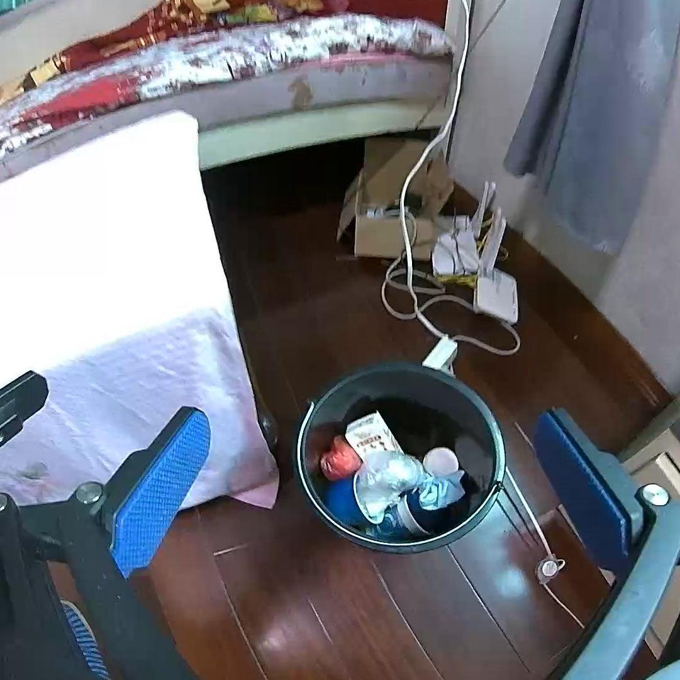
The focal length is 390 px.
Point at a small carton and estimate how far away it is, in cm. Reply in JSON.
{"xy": [373, 437], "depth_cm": 51.1}
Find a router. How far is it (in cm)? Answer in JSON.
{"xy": [493, 292], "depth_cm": 88.1}
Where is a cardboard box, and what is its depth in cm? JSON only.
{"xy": [385, 222], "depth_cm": 94.2}
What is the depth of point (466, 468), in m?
0.50
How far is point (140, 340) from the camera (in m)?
0.29
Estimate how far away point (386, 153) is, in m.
1.07
